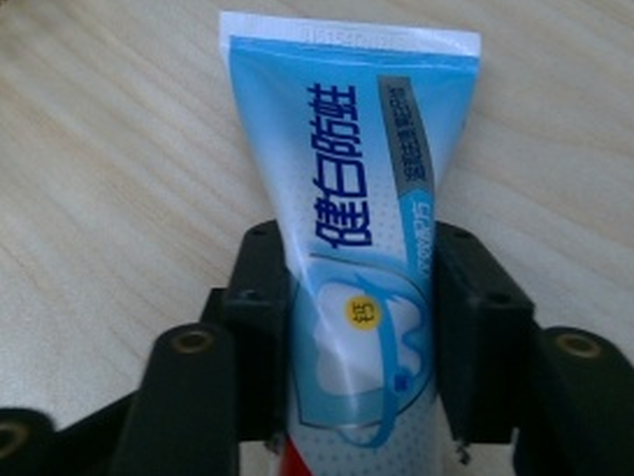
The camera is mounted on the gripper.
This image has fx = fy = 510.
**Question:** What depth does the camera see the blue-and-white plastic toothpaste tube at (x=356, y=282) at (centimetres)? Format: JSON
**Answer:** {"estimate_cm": 7.8}

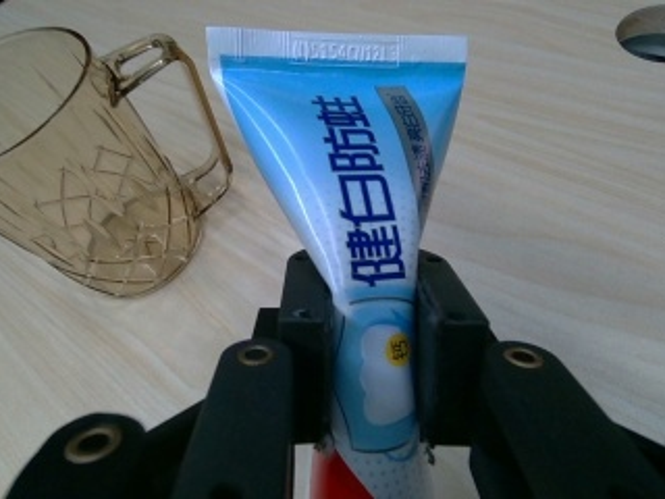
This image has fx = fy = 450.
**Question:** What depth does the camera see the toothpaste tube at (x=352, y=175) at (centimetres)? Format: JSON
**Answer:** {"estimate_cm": 8.8}

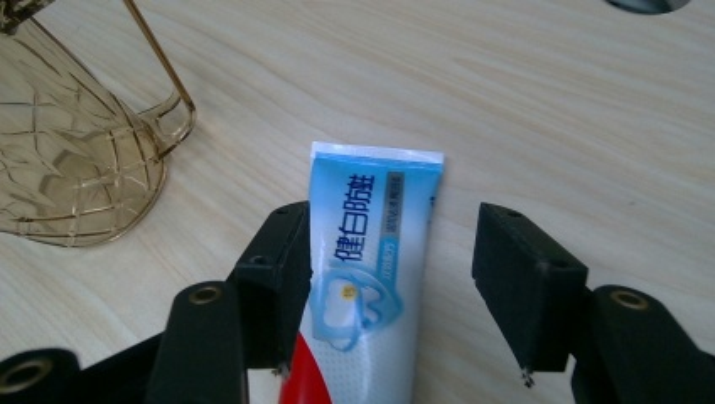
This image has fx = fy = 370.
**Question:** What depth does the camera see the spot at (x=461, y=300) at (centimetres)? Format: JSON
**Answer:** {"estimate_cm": 14.4}

